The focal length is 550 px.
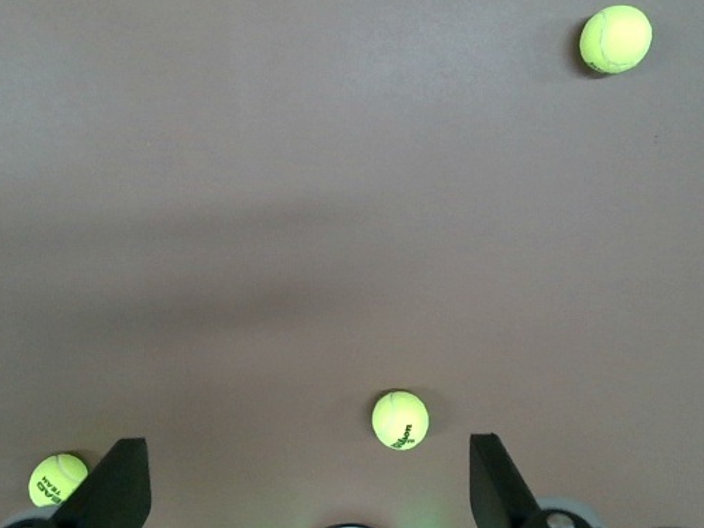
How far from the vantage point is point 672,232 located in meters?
0.637

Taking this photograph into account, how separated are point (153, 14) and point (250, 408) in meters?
0.483

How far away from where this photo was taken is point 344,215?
638 millimetres

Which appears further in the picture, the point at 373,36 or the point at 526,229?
the point at 526,229

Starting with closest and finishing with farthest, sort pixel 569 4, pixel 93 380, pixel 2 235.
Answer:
pixel 569 4 → pixel 2 235 → pixel 93 380

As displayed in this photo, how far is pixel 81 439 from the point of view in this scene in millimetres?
724

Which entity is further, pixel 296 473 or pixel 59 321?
pixel 296 473

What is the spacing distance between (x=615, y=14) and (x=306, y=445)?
0.609m

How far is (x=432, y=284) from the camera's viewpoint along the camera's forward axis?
659 mm

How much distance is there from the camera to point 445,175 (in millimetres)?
624

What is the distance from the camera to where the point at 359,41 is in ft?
1.923

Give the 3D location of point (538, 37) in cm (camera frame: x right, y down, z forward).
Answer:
(20.2, -24.5, 58.2)

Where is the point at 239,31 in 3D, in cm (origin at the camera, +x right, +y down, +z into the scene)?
(-12.4, -25.4, 58.6)

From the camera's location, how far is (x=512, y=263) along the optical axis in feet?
2.134

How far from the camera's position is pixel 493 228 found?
0.639 metres

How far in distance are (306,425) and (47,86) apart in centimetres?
51.2

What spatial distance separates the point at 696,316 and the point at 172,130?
0.661 m

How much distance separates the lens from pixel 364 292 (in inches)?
26.12

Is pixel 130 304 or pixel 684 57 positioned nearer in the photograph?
pixel 684 57

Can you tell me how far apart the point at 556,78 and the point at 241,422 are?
563 mm

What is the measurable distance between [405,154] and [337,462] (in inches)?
16.05

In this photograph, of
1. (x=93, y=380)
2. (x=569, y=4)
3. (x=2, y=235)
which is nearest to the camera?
(x=569, y=4)

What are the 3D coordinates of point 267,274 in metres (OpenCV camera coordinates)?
(-0.102, 0.013, 0.659)
